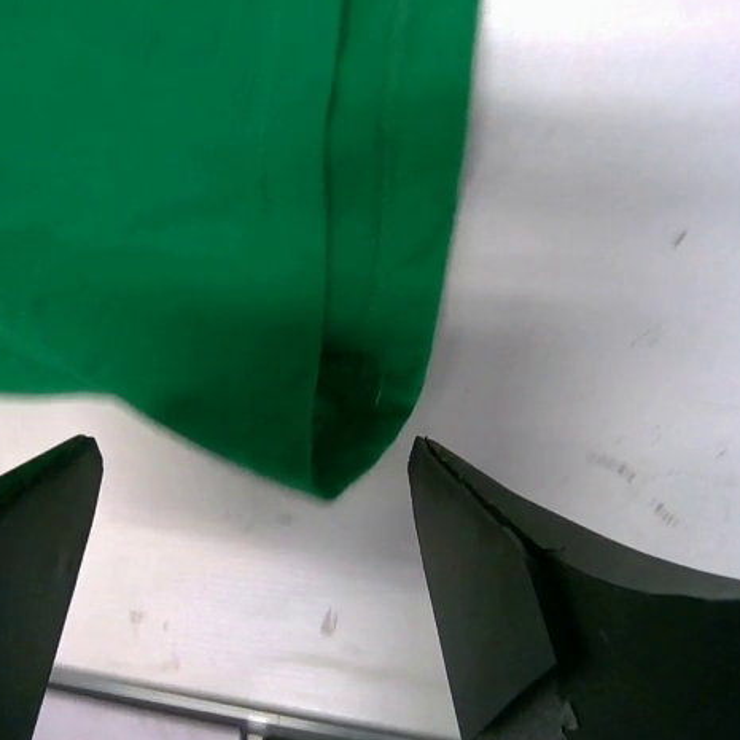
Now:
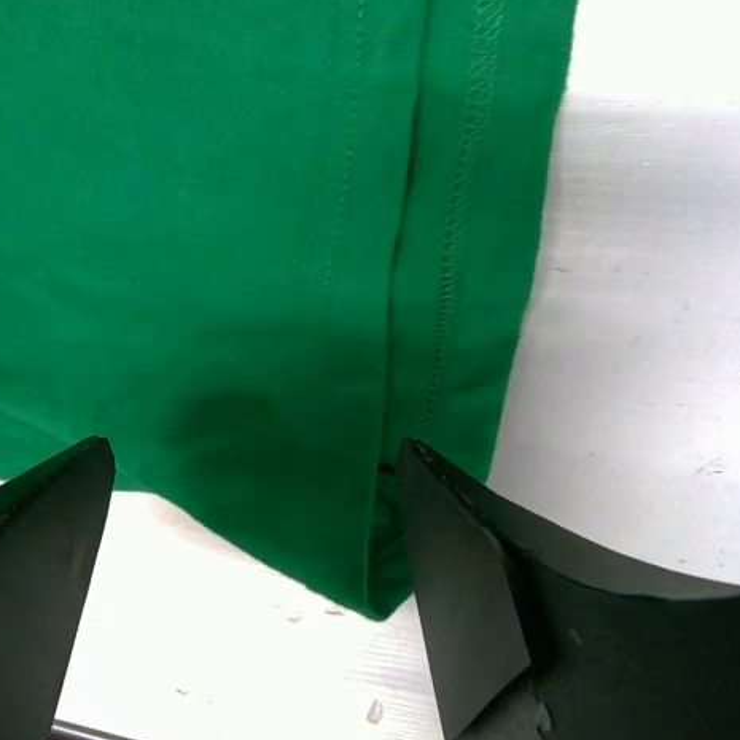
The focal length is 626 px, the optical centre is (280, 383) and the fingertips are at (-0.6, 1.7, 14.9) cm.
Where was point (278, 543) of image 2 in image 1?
[224, 431]
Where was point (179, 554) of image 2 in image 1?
[132, 454]
